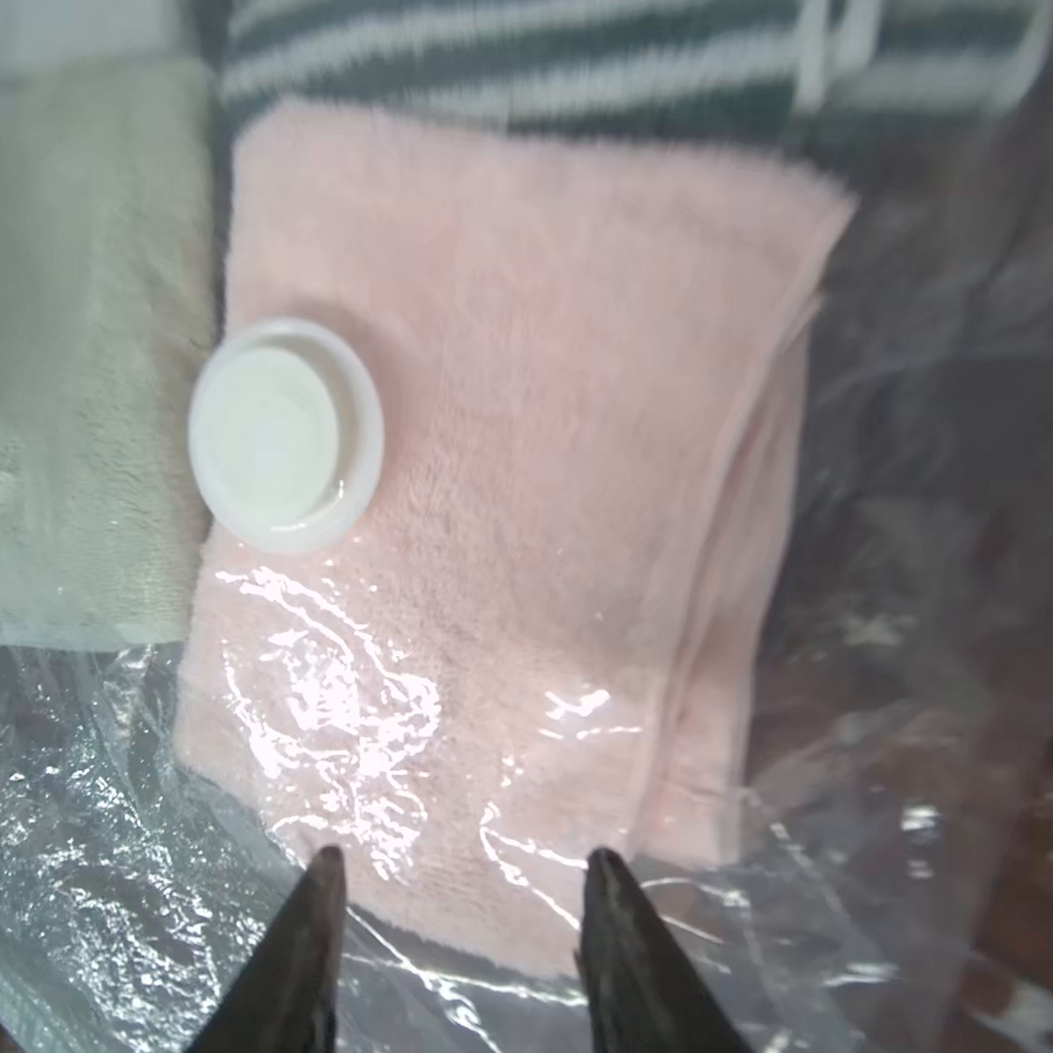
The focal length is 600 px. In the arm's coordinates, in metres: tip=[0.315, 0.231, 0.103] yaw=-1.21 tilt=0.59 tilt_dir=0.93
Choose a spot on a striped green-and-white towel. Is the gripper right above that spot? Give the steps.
Striped green-and-white towel: pixel (555, 85)
Going straight down, the gripper lands at: (544, 758)
Error right in the picture ~ 0.001 m
Error up in the picture ~ 0.160 m
Picture right, in the arm's axes = (cos(yaw), sin(yaw)) = (cos(-1.21), sin(-1.21)) = (0.353, -0.936)
Picture up, in the arm's axes = (-sin(yaw), cos(yaw)) = (0.936, 0.353)
Move = error right * picture right + error up * picture up = 0.001 * (0.353, -0.936) + 0.160 * (0.936, 0.353) = (0.150, 0.056) m
Goal = tip + move = (0.315, 0.231) + (0.150, 0.056) = (0.465, 0.287) m
Distance to move = sqrt(0.150**2 + 0.056**2) = 0.160 m
Lined up (within 0.02 m)? 0.160 >= 0.02, so no
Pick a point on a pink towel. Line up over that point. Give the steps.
Pink towel: pixel (466, 692)
Going straight down, the gripper lands at: (544, 758)
Error right in the picture ~ -0.018 m
Error up in the picture ~ 0.015 m
Picture right, in the arm's axes = (cos(yaw), sin(yaw)) = (cos(-1.21), sin(-1.21)) = (0.353, -0.936)
Picture up, in the arm's axes = (-sin(yaw), cos(yaw)) = (0.936, 0.353)
Move = error right * picture right + error up * picture up = -0.018 * (0.353, -0.936) + 0.015 * (0.936, 0.353) = (0.008, 0.022) m
Goal = tip + move = (0.315, 0.231) + (0.008, 0.022) = (0.323, 0.253) m
Distance to move = sqrt(0.008**2 + 0.022**2) = 0.023 m
Lined up to begin with (within 0.02 m)? 0.023 >= 0.02, so no
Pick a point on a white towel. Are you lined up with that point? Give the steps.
White towel: pixel (26, 204)
Going straight down, the gripper lands at: (544, 758)
Error right in the picture ~ -0.161 m
Error up in the picture ~ 0.148 m
Picture right, in the arm's axes = (cos(yaw), sin(yaw)) = (cos(-1.21), sin(-1.21)) = (0.353, -0.936)
Picture up, in the arm's axes = (-sin(yaw), cos(yaw)) = (0.936, 0.353)
Move = error right * picture right + error up * picture up = -0.161 * (0.353, -0.936) + 0.148 * (0.936, 0.353) = (0.082, 0.203) m
Goal = tip + move = (0.315, 0.231) + (0.082, 0.203) = (0.397, 0.434) m
Distance to move = sqrt(0.082**2 + 0.203**2) = 0.219 m
Lined up (within 0.02 m)? 0.219 >= 0.02, so no
